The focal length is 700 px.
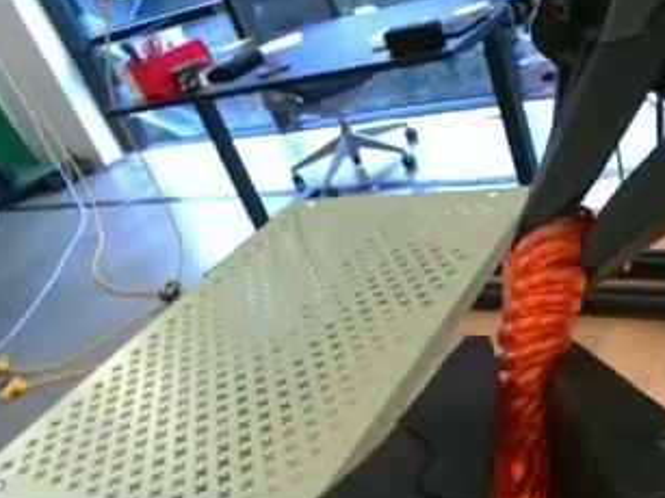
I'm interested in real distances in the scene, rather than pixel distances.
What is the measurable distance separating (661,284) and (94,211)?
430.1 centimetres

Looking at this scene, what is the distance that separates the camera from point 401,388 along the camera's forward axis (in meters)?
0.348

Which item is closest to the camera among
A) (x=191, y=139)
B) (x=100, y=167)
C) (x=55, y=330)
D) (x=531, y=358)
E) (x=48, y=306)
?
(x=531, y=358)

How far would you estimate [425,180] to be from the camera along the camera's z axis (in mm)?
3022

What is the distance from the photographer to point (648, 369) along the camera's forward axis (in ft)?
1.613

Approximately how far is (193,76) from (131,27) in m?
2.357

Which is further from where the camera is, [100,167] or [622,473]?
[100,167]

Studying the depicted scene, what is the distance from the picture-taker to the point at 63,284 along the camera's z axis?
11.683 ft

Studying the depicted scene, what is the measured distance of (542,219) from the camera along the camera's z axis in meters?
0.102

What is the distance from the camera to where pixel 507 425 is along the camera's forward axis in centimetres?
8.8

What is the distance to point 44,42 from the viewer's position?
4.863 m

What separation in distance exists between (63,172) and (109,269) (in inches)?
68.88

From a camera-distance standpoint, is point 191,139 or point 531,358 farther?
point 191,139

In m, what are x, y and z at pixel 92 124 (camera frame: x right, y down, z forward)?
(-1.588, -0.841, 5.042)

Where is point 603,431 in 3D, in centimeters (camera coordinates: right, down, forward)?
(2.8, 1.9, 7.0)

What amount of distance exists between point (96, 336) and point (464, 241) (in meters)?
2.704

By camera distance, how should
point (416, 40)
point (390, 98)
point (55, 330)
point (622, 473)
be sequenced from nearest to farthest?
1. point (622, 473)
2. point (416, 40)
3. point (55, 330)
4. point (390, 98)

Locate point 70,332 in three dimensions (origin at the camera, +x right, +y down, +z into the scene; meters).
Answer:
(-1.043, 0.339, 3.052)

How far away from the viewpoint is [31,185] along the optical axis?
4.998m

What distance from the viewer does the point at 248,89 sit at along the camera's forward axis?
228.2 cm

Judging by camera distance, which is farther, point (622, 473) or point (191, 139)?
point (191, 139)

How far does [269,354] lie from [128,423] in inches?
3.31

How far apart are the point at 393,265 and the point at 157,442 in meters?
0.171
